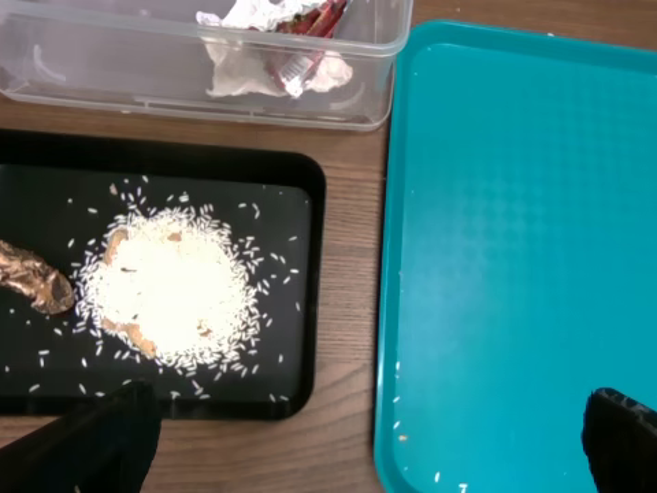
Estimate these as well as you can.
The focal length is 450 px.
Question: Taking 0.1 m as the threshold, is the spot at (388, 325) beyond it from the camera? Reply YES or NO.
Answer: YES.

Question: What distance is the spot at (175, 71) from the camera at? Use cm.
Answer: It's 33.1 cm away.

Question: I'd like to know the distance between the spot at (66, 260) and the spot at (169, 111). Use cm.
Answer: 13.7 cm

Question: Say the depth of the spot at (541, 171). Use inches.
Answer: It's 14.8 in away.

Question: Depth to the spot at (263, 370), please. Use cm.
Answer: Looks like 32.5 cm.

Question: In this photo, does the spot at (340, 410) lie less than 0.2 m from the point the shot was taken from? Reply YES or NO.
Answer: NO.

